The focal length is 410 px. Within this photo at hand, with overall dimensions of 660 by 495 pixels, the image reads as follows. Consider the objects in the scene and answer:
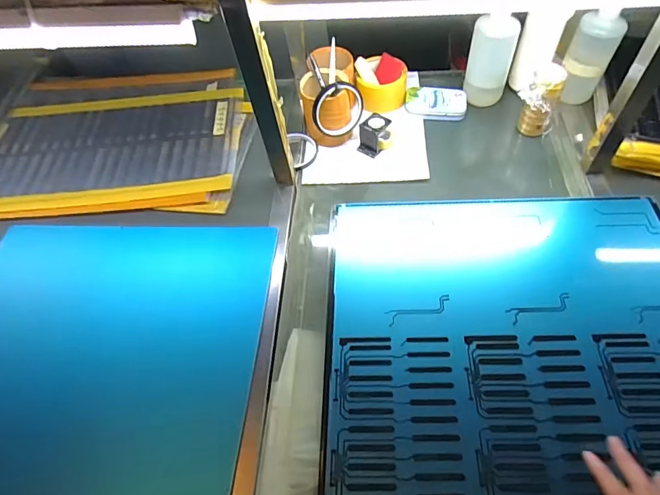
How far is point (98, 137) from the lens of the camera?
0.805m

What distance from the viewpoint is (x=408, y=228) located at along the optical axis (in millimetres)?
612

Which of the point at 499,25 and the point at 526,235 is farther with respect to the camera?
the point at 499,25

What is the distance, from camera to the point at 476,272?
559 millimetres

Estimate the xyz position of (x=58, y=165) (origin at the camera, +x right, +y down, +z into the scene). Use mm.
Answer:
(-482, -147, 770)

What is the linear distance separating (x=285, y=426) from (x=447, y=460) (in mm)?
188

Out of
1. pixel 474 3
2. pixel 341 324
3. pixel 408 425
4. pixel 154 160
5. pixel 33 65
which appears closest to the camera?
pixel 408 425

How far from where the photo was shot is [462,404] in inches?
18.20

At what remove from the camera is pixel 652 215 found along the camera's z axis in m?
0.583

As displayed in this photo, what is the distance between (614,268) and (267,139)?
0.530 metres

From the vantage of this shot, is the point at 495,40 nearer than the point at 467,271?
No

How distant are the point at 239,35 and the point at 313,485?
20.01 inches

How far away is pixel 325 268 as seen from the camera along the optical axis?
0.591 m

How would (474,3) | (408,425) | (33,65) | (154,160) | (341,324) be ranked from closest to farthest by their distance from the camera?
(408,425) < (341,324) < (474,3) < (154,160) < (33,65)

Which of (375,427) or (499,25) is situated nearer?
(375,427)

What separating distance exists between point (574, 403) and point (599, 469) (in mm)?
91

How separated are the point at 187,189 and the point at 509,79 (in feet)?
2.041

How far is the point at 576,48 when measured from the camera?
0.690 meters

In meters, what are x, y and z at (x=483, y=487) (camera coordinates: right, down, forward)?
(0.163, 0.253, 0.417)

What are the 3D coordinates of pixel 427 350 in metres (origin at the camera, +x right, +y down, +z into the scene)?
(0.123, 0.130, 0.504)

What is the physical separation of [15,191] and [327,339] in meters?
0.608

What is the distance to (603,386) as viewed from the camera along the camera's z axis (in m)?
0.457

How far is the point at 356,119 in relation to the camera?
715mm
